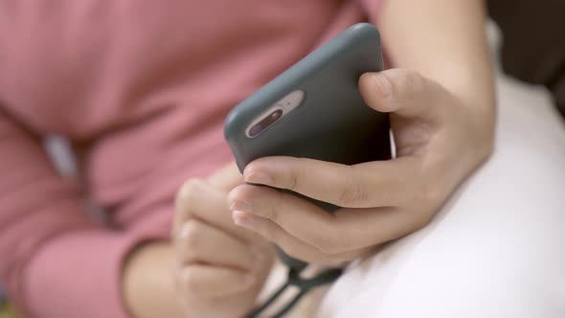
what is distance of the dual camera module to the camera
(Unit: m) Round it.
0.33
Which one is closer to the lens, the surface at <509, 135> or the smartphone at <316, 111>, in this image?
smartphone at <316, 111>
Which has the lower depth value, the surface at <411, 234> or the surface at <329, 79>?
surface at <329, 79>
what is distance of the surface at <237, 248> to the camera
(Unit: m) Round it.
0.44
